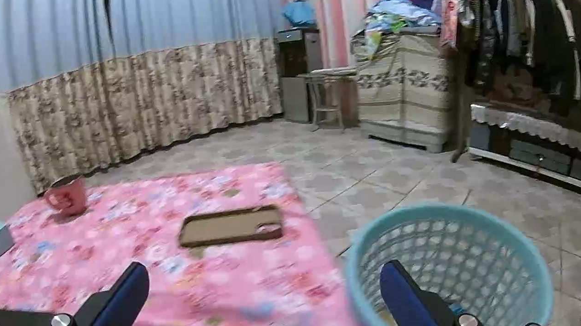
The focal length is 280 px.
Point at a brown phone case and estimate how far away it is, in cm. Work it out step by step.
Position in the image: (232, 226)
Edges: (180, 231), (281, 220)
Size in pixels = √((281 − 180)² + (231 − 220)²) = 102 px
Actual size ≈ 15.0 cm
Depth = focal length × actual size / size in pixels = 280 × 15.0 / 102 = 41.2 cm
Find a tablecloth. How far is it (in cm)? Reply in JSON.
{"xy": [216, 314], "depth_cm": 24.8}
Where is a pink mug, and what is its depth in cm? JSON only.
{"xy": [67, 196], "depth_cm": 46.0}
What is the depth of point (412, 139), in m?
1.907
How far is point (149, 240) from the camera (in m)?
0.387
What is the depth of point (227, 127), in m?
3.068
